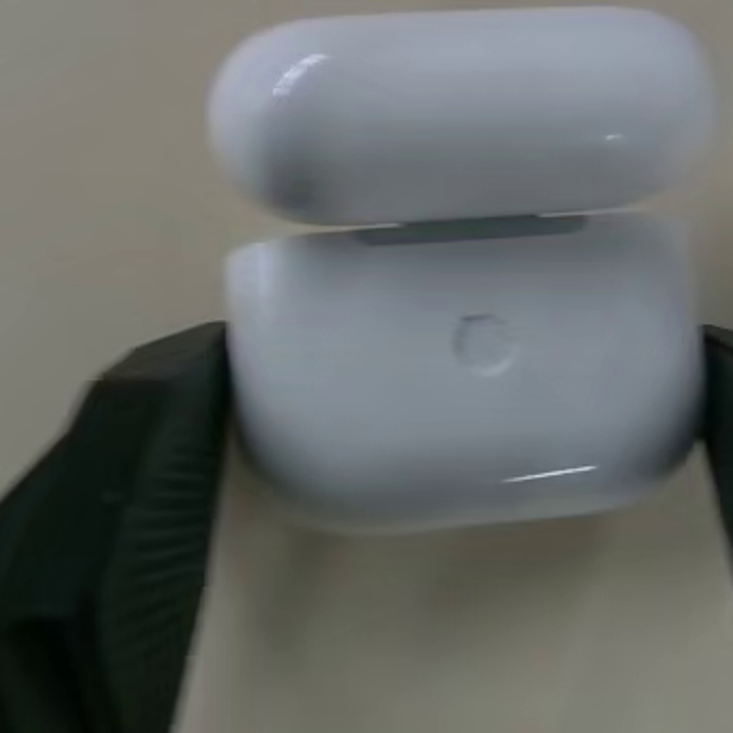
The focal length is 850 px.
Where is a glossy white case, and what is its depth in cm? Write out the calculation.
Position in the image: (476, 372)
Edges: (237, 391), (698, 354)
Size in the image = sqrt((698 - 237)^2 + (391 - 354)^2) = 462 px
True size ≈ 4.8 cm
Distance from the camera = focal length * true size / size in the image = 850 * 4.8 / 462 = 8.8 cm
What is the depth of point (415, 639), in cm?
9.4
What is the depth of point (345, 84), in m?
0.074
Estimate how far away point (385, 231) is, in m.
0.087
